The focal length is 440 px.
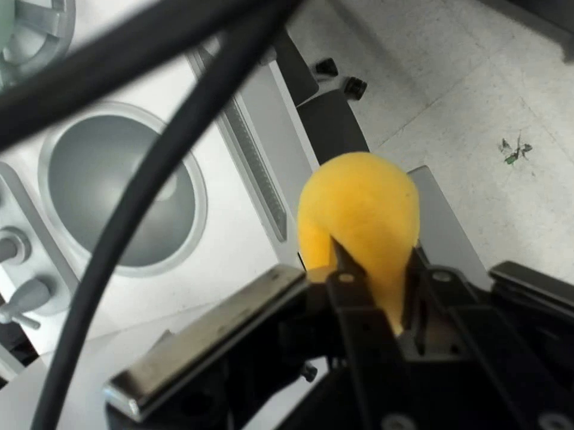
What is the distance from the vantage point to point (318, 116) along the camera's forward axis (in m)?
0.752

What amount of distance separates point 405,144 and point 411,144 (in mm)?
16

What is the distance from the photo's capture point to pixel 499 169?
117.6 cm

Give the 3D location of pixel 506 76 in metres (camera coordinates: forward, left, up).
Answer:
(1.105, -0.558, 0.352)

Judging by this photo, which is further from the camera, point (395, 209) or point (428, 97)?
point (428, 97)

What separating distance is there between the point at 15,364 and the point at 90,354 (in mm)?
548

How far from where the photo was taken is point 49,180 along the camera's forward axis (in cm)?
40.6

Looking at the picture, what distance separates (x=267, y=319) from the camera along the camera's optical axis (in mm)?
111

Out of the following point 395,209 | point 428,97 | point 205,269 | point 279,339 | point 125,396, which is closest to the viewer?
point 125,396

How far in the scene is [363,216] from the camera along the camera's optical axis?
0.146 meters

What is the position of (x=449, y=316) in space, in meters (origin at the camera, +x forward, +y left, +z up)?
(0.104, -0.039, -0.024)

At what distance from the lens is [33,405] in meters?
0.389

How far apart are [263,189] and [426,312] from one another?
27.5 cm

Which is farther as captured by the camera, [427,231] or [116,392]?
[427,231]

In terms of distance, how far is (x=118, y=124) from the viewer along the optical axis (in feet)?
1.248

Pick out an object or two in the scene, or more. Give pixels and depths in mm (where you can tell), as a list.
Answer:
- sink (89, 185): 414 mm
- blurred cable (147, 174)

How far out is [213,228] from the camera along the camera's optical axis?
1.270ft

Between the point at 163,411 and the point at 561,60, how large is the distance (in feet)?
4.186
